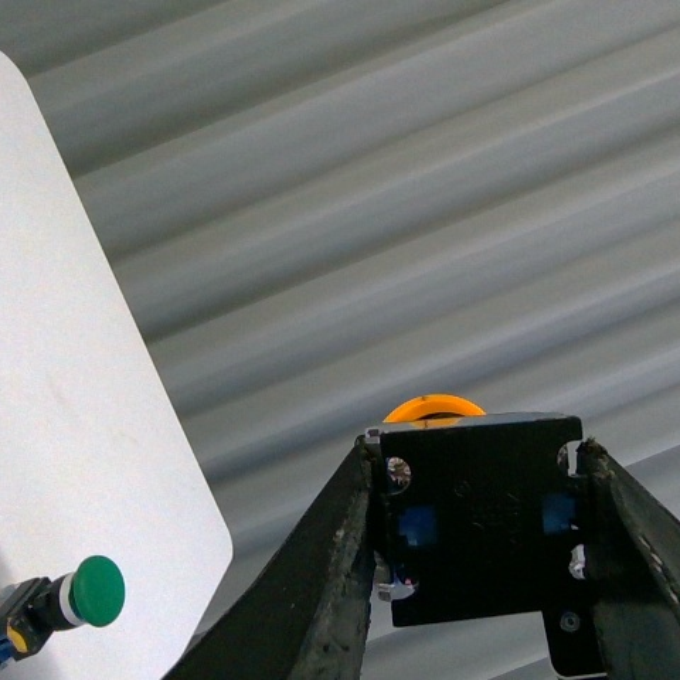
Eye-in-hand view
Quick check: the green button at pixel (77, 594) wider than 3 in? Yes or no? no
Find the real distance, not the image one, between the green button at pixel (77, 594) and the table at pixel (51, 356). The distance is about 10.8 in.
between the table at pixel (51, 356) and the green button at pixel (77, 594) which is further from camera I think the table.
